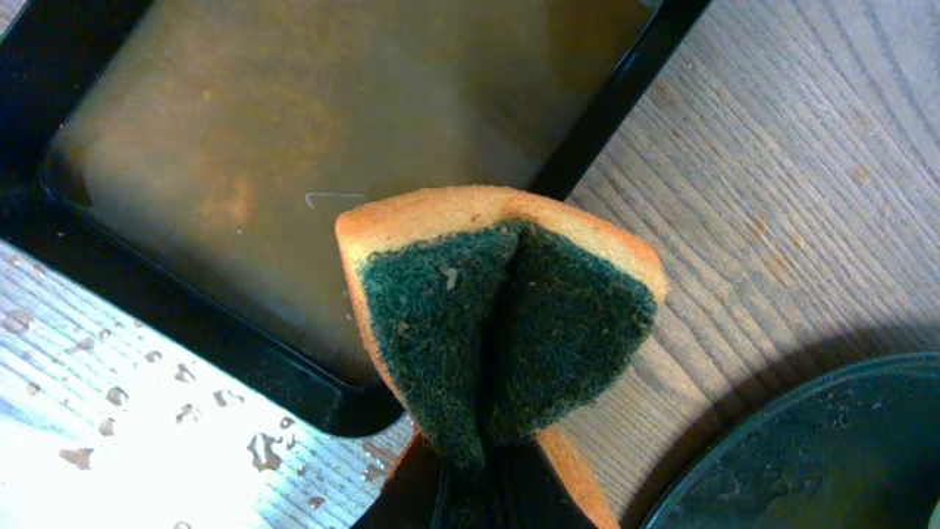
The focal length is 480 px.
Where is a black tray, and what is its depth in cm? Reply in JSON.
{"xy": [63, 38], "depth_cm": 16.9}
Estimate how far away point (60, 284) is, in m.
0.205
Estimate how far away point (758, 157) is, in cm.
24.7
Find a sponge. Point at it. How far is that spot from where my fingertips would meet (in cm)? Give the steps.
Where the fingertips would meet: at (468, 434), depth ≈ 9.5 cm
Sponge: at (507, 293), depth ≈ 7.4 cm
Ahead = object depth − fingertip depth = 7.4 − 9.5 = -2.1 cm
Right of the fingertips ≈ 0.6 cm
Down from the fingertips ≈ -2.9 cm
Total distance = √(ahead² + right² + down²) = √((-2.1)² + 0.6² + (-2.9)²) = 3.6 cm
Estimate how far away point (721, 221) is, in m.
0.249
